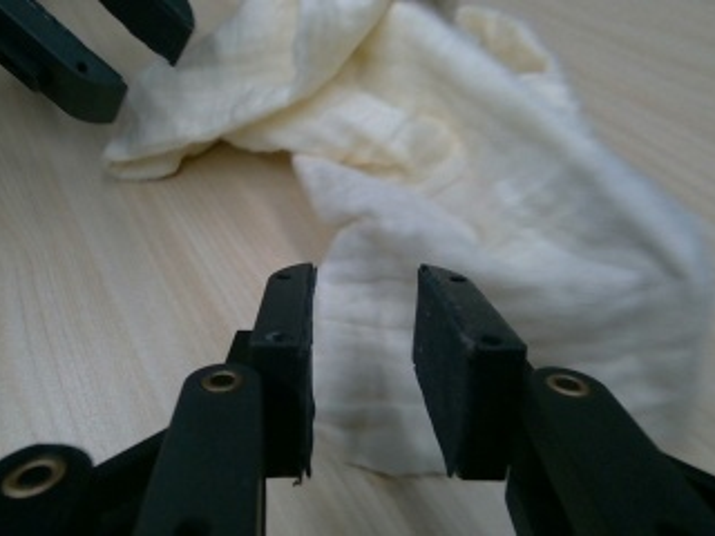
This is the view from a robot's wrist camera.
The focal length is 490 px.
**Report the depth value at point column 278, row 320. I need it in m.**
About 0.075 m.

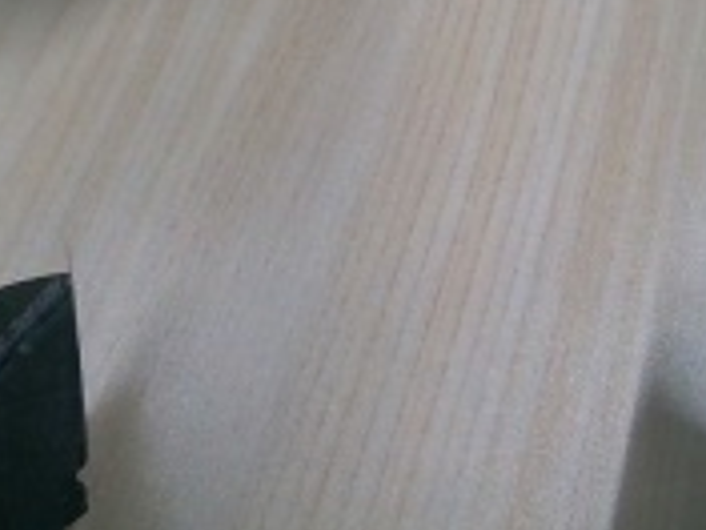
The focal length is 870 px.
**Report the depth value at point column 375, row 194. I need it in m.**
About 0.120 m.

